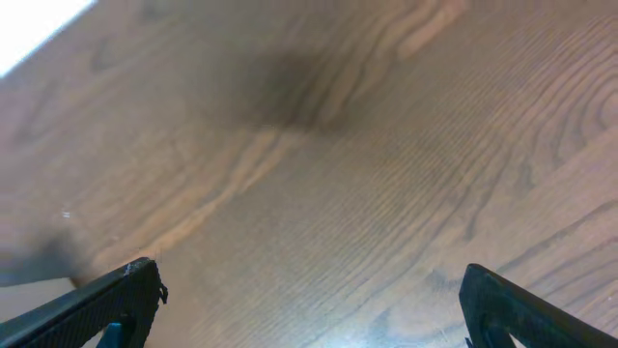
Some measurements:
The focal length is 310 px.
Tell me how far into the scene point x=79, y=156 sits, measured from the camera. Roughly is fine.
approximately 0.38 m
Tell me how far into the scene point x=411, y=257 sits, measured from the camera. Roughly is fine.
approximately 0.30 m
Tell me how far into the scene point x=176, y=15 sits, measured from the camera. Roughly is fine.
approximately 0.39 m
